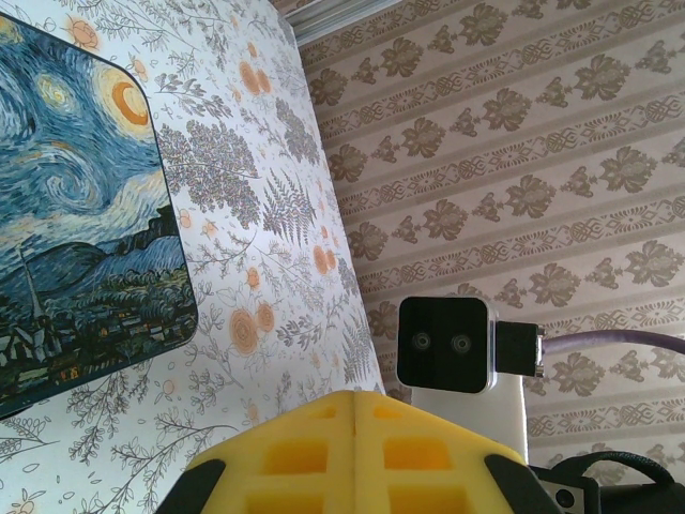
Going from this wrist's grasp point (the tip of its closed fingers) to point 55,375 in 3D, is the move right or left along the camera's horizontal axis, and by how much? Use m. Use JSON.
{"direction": "left", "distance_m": 0.092}

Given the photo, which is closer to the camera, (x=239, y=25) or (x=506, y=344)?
(x=506, y=344)

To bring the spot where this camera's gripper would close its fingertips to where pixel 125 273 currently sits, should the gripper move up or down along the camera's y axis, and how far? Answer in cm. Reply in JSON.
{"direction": "up", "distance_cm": 2.8}

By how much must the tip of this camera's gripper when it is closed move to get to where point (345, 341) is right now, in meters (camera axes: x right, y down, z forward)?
(-0.003, 0.079, 0.475)

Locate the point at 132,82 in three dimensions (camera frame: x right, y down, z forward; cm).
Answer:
(-9.8, -8.0, 19.0)

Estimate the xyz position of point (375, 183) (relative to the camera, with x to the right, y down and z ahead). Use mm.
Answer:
(49, -127, 715)

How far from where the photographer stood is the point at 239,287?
0.36m

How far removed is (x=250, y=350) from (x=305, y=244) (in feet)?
0.64

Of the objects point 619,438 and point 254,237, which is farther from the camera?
point 619,438

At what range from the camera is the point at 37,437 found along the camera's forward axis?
18.6 cm

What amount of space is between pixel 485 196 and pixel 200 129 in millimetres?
458

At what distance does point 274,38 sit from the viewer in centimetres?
60.3

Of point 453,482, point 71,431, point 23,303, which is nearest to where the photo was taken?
point 453,482

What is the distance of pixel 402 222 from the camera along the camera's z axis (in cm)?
70.3

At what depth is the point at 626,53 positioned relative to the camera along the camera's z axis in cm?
59.5

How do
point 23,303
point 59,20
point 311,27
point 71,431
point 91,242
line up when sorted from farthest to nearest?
point 311,27, point 59,20, point 71,431, point 91,242, point 23,303

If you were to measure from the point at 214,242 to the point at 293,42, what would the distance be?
476 mm

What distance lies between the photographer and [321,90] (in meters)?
0.74

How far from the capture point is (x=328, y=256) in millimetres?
585

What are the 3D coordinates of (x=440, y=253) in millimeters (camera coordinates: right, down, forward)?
(155, -7, 686)

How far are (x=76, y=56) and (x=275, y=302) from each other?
0.935ft

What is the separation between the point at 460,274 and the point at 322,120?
1.180 ft

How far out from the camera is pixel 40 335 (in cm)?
12.6

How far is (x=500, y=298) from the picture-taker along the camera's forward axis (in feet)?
2.17

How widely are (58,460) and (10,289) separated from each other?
0.380ft

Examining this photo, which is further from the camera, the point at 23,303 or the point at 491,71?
the point at 491,71

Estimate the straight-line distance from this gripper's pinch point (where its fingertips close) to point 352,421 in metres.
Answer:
0.02
